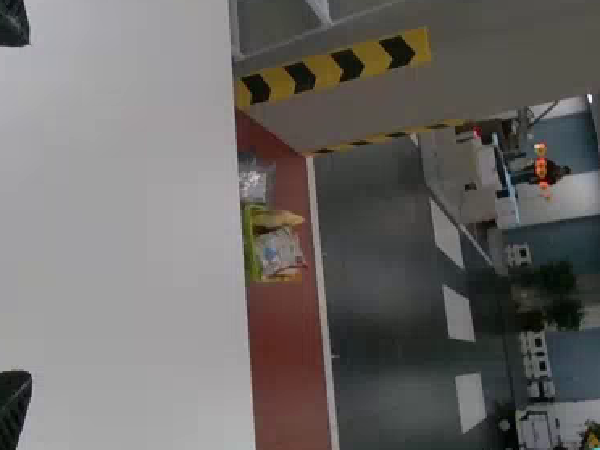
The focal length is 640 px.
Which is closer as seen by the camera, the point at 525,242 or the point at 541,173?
the point at 541,173

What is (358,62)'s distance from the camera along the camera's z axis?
92.41 inches

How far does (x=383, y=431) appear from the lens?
3965 millimetres

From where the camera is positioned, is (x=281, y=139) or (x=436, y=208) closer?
(x=281, y=139)

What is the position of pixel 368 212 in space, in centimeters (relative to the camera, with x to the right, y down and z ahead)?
(48.0, -9.4, 451.1)

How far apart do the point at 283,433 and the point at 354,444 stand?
0.944m

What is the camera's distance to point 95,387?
365 millimetres

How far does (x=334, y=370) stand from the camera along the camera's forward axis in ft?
10.937

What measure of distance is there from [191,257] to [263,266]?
157.1cm

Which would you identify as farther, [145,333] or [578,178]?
[578,178]

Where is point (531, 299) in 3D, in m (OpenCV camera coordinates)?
(4.544, 1.458, 12.655)

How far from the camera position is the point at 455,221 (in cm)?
810.8

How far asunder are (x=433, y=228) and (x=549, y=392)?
8.345 meters

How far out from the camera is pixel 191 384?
1.494ft

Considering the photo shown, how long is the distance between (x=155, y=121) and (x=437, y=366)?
5.675m

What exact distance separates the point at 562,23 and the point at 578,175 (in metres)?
9.983

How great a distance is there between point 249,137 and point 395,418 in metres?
2.462

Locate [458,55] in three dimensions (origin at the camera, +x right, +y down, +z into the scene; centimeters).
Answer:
(57.3, -61.6, 229.5)

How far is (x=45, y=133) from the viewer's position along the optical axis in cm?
36.2

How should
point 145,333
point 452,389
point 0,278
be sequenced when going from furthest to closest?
point 452,389 > point 145,333 > point 0,278

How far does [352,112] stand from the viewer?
8.926 feet

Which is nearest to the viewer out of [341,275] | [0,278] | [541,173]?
[0,278]

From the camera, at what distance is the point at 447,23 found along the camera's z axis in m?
2.211
